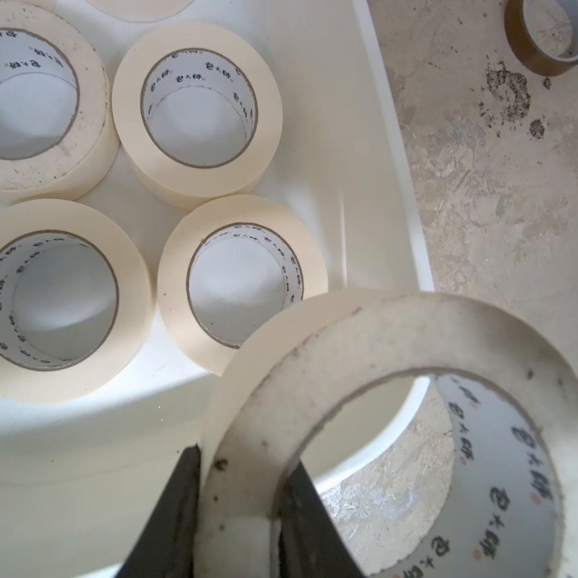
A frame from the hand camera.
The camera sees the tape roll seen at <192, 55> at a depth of 0.228 m.
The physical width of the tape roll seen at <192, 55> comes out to 0.114 m.
